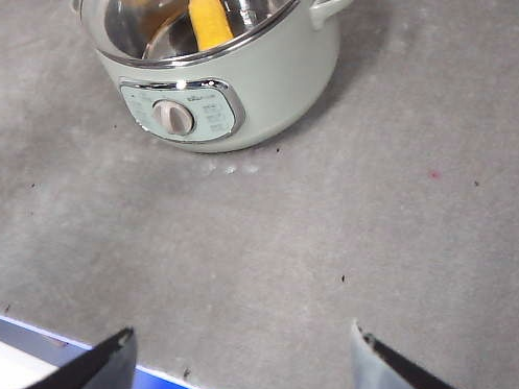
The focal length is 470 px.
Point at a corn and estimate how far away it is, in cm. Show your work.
Position in the image: (208, 23)
Endpoints: (192, 27), (226, 17)
Size in the image = √((226 - 192)² + (27 - 17)²) = 35 px
Physical size ≈ 3.7 cm
Distance from the camera = focal length × physical size / size in the image = 470 × 3.7 / 35 = 49.7 cm
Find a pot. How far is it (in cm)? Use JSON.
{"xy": [253, 72], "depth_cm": 40.9}
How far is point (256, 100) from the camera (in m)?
0.433
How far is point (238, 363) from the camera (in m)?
0.407
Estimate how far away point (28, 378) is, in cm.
45.4
